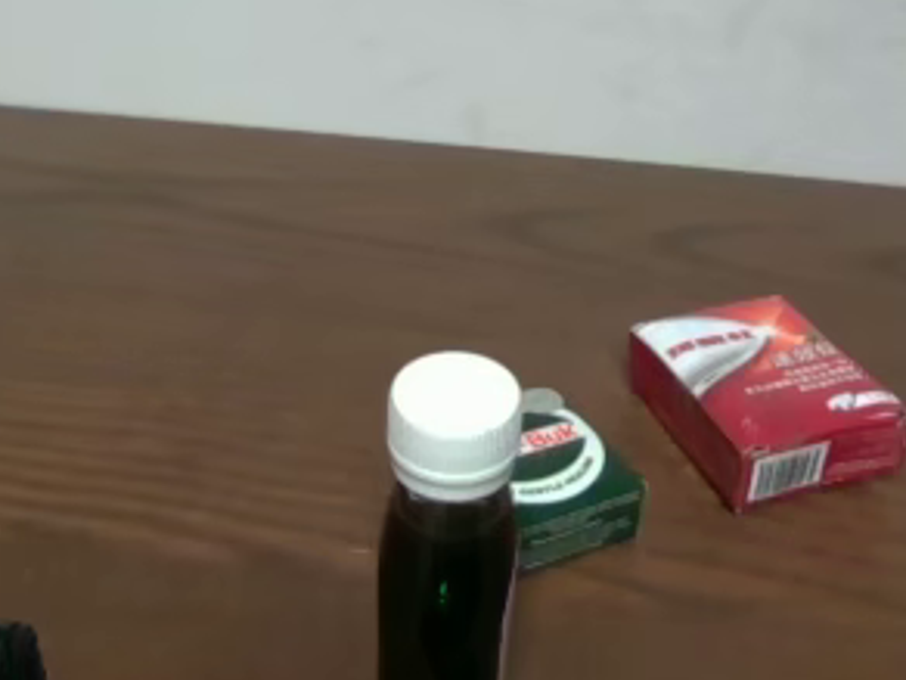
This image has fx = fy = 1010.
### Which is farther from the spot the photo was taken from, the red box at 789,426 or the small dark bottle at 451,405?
The red box.

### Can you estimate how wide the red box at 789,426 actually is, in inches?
3.0 in.

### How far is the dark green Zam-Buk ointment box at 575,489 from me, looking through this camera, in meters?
0.323 m.

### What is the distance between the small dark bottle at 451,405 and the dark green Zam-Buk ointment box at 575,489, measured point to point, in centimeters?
12.0 cm.

